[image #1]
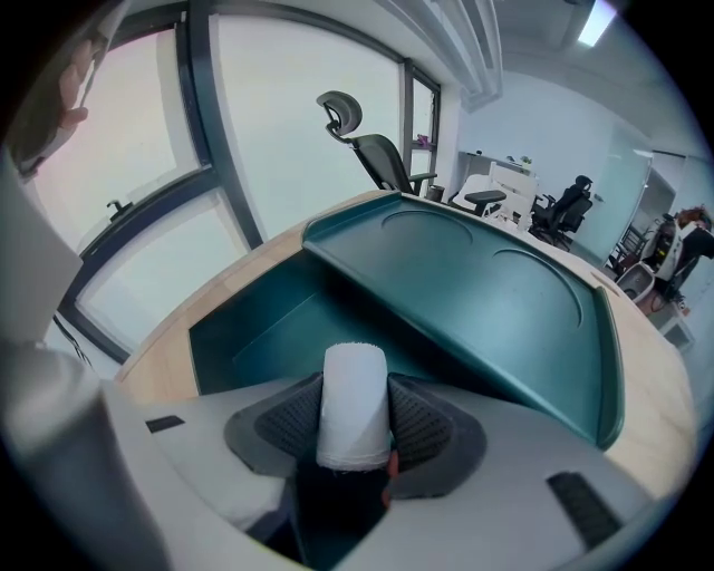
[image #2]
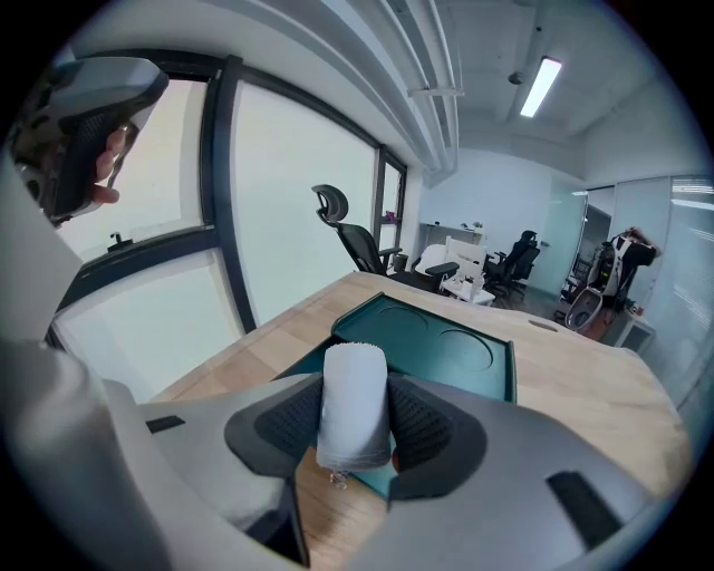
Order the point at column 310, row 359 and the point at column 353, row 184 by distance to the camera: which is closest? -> Looking at the point at column 310, row 359 and the point at column 353, row 184, what sits nearer the lens is the point at column 310, row 359.
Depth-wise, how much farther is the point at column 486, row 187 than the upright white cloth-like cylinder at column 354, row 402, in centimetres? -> How much farther the point at column 486, row 187 is than the upright white cloth-like cylinder at column 354, row 402 from the camera: 223 centimetres.
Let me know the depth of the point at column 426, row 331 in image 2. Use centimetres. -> The picture puts the point at column 426, row 331 in image 2 at a depth of 24 centimetres.
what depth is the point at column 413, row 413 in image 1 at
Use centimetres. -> Seen from the camera, the point at column 413, row 413 in image 1 lies at a depth of 7 centimetres.
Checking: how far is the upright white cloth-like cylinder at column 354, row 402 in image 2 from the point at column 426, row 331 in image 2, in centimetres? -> The upright white cloth-like cylinder at column 354, row 402 in image 2 and the point at column 426, row 331 in image 2 sit about 18 centimetres from each other.
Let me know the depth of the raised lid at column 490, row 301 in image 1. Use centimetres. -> The range from the camera to the raised lid at column 490, row 301 in image 1 is 8 centimetres.
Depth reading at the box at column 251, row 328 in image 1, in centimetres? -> The camera's distance to the box at column 251, row 328 in image 1 comes out to 13 centimetres.
